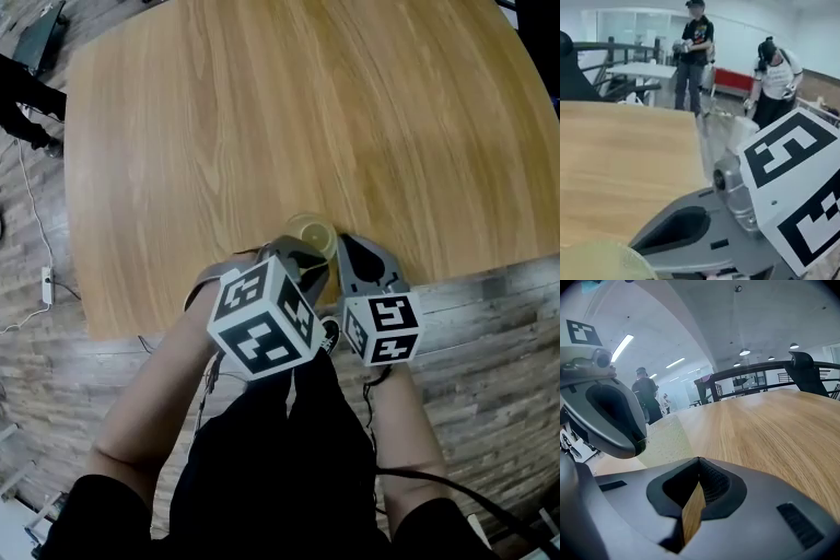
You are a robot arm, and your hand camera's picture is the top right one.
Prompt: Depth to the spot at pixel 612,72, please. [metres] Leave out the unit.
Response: 1.625

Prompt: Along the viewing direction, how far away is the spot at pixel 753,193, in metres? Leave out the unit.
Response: 0.098

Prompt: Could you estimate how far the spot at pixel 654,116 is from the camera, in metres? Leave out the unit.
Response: 0.628

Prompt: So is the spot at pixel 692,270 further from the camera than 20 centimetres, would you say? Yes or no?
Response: No.

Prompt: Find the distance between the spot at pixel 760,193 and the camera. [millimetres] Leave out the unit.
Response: 94

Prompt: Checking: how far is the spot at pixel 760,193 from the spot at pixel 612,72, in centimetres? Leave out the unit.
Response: 189.7

